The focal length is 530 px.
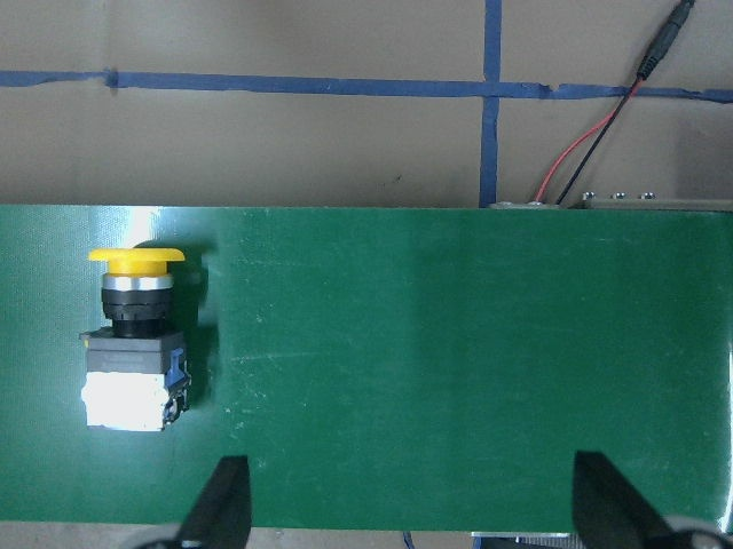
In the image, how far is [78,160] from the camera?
0.329 m

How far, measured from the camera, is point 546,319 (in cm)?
25.1

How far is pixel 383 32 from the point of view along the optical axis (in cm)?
32.8

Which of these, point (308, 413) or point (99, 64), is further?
point (99, 64)

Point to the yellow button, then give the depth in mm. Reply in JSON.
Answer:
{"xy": [133, 343], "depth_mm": 231}

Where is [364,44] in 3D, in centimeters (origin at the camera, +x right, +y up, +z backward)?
(-0.2, 14.4, -32.8)

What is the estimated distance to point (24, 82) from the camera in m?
0.330

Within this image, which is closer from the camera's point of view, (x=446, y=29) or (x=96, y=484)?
(x=96, y=484)

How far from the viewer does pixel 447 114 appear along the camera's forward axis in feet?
1.071

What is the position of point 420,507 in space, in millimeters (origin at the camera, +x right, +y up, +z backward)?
(25, -107, -247)

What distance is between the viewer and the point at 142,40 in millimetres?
330

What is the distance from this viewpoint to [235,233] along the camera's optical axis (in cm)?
25.5

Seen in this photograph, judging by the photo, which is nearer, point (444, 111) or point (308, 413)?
point (308, 413)

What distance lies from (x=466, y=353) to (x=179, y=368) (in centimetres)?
13.4

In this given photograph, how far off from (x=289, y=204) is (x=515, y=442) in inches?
7.35

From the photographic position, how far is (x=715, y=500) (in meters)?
0.245

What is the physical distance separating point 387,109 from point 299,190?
7.4cm

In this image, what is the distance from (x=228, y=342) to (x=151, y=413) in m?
0.046
